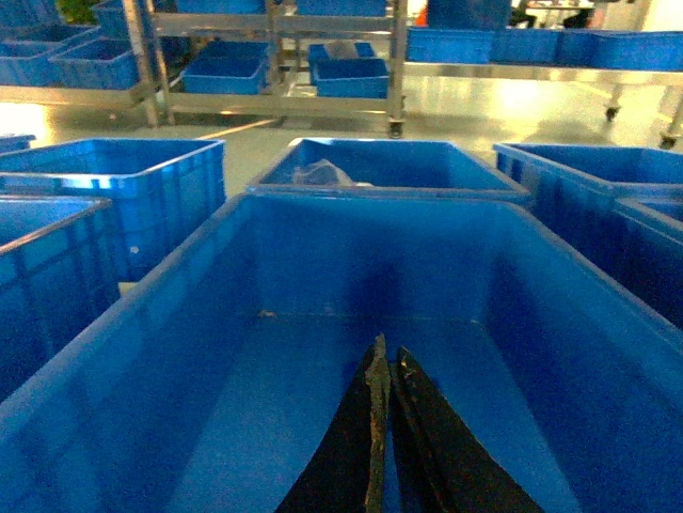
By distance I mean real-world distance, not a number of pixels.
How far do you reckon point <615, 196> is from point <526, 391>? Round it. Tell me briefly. Point <615, 196> and point <526, 391> are 11 inches apart.
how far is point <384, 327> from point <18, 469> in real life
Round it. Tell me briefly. Going straight from point <18, 469> to point <384, 327> covers 16 inches.
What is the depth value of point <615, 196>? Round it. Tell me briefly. The camera is separated from point <615, 196> by 20 inches.
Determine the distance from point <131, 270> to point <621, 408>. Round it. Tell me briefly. The distance of point <131, 270> from point <621, 408> is about 24 inches.
